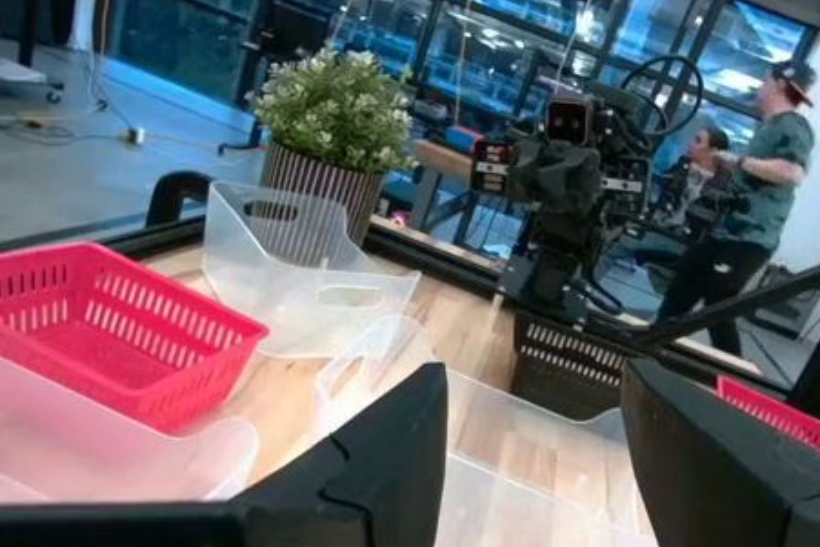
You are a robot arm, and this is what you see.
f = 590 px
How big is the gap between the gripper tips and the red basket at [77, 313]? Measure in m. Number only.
0.414
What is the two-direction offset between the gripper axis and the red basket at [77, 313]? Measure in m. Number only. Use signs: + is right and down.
(-0.291, 0.101)
